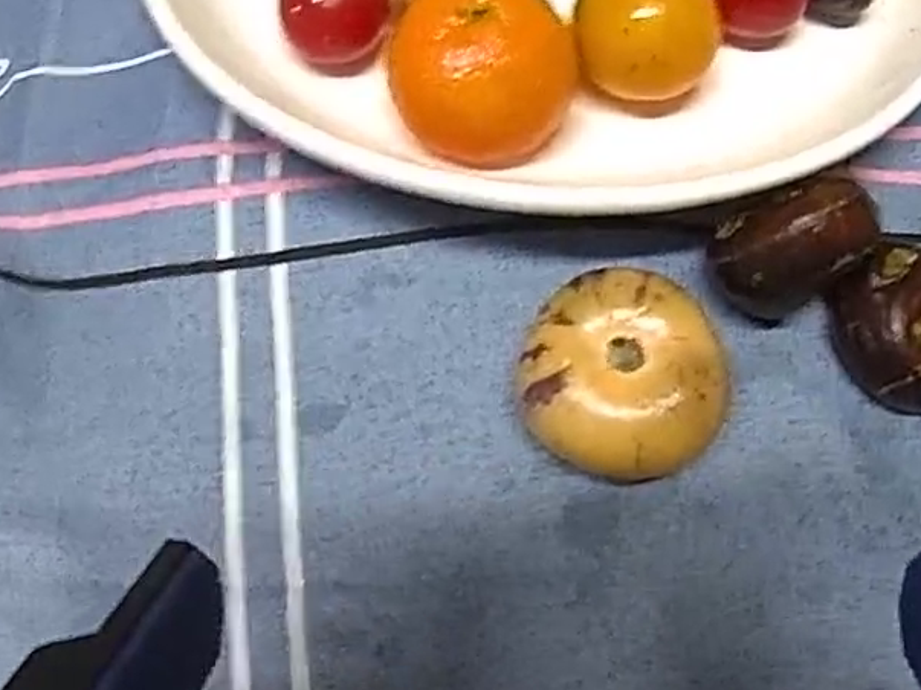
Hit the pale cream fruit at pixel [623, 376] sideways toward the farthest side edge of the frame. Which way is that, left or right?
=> left
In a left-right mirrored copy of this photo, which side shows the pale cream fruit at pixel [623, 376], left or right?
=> left
